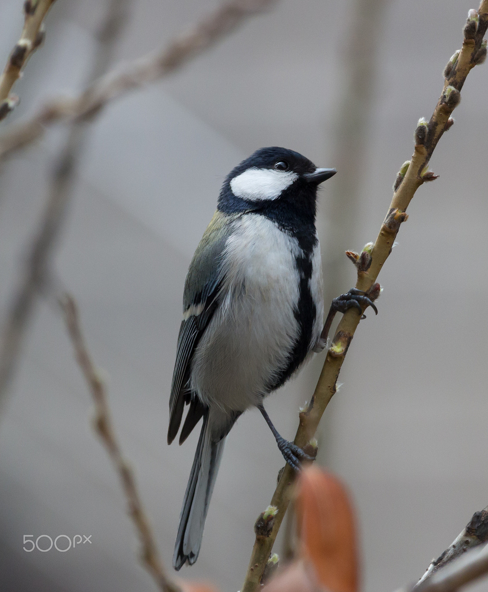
6 cm of clearance, enough for the great tit? True or false?

true

What length does the great tit have? I need it in centimeters.

approximately 12.6 cm

